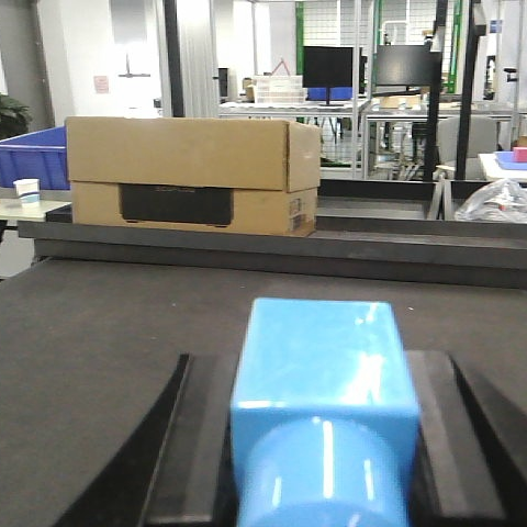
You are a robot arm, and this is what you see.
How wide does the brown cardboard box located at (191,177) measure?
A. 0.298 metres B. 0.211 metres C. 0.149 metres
B

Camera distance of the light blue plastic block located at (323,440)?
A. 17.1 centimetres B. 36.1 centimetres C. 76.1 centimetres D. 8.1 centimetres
D

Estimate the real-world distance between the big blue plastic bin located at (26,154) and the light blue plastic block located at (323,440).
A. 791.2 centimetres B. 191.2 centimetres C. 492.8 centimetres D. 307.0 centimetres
B

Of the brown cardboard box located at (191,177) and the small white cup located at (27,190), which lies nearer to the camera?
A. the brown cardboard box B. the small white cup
A

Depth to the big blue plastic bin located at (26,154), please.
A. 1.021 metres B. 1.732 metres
B

